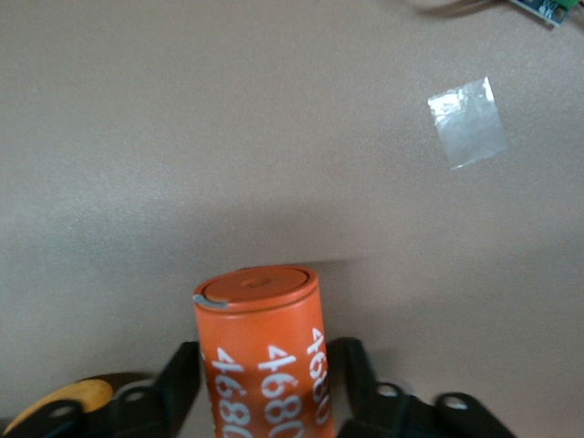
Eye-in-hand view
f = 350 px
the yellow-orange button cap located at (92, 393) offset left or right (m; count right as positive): -0.08
